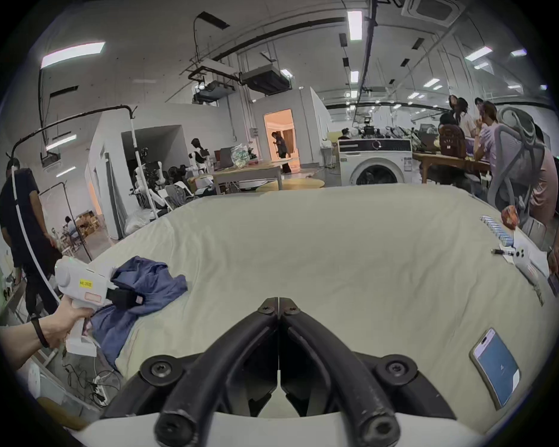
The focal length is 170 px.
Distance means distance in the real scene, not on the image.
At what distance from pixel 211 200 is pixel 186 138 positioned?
429.9 centimetres

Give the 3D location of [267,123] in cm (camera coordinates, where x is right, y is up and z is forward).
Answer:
(-44.5, 369.5, 560.1)

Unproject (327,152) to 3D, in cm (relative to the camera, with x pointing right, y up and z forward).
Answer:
(169.6, 248.9, 550.8)

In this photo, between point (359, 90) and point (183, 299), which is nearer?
point (183, 299)

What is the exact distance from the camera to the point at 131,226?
2.55m

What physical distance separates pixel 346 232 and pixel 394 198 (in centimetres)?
38.6

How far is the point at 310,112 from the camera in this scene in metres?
5.02

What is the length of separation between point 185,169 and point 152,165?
115.5cm

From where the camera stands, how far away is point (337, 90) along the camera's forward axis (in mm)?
5649

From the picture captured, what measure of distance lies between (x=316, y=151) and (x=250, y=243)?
231.20 inches

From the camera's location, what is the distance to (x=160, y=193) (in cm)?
178.5

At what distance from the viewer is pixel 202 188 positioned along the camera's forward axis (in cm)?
368.7

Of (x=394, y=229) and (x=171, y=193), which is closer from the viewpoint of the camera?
(x=394, y=229)

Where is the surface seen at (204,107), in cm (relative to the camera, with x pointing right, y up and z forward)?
(-245.4, 385.4, 443.7)

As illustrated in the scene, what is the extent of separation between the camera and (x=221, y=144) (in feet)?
17.14

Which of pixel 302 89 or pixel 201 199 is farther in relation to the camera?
pixel 302 89

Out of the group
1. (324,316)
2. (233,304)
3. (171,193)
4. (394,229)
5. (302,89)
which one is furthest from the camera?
(302,89)

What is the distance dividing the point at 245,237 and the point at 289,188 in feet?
4.28

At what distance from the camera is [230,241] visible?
1.718ft

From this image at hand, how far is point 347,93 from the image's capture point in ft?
18.44

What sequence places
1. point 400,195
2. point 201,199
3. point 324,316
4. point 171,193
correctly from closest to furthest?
point 324,316, point 400,195, point 201,199, point 171,193

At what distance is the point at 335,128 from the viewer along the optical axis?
6.42 metres

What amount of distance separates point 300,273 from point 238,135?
6271 mm
